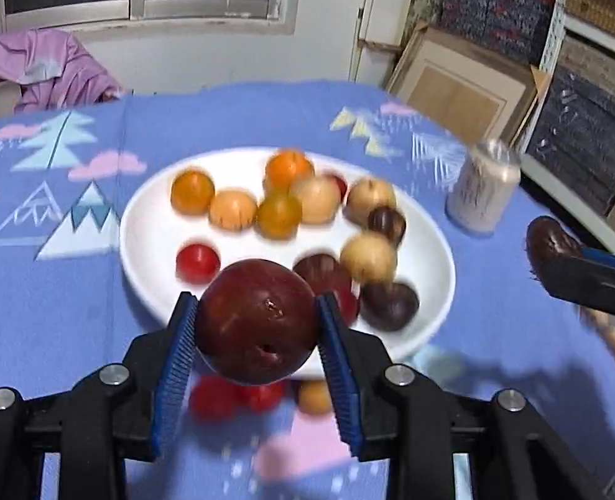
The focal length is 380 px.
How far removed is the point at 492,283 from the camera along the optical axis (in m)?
0.338

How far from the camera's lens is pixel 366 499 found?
0.184 meters

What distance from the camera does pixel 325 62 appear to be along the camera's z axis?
144.0cm

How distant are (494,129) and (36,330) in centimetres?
130.8

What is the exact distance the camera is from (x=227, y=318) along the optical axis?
0.107 metres

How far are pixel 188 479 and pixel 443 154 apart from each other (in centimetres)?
50.1

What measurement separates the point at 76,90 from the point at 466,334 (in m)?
0.971

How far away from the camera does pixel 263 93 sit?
0.569 meters

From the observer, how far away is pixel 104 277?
262mm

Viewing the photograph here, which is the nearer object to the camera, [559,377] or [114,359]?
[114,359]

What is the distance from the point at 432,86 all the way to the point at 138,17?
114.4cm

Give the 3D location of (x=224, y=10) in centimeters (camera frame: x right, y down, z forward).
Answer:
(-29.3, -90.9, 122.3)

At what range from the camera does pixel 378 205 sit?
322 mm

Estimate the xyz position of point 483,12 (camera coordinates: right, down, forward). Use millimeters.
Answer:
(743, -906, 1192)

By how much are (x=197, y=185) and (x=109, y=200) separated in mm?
100

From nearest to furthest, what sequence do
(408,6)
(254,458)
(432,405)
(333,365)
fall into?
(432,405) → (333,365) → (254,458) → (408,6)

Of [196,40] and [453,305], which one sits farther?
[196,40]

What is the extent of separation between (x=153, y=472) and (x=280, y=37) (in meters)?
1.453

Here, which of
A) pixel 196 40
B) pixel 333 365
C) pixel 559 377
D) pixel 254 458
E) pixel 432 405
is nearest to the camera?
pixel 432 405

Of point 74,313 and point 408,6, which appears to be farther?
point 408,6

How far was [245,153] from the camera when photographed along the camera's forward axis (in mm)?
368

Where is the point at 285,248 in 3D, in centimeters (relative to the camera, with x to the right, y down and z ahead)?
(-1.8, -0.1, 31.6)

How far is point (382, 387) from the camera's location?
0.266ft
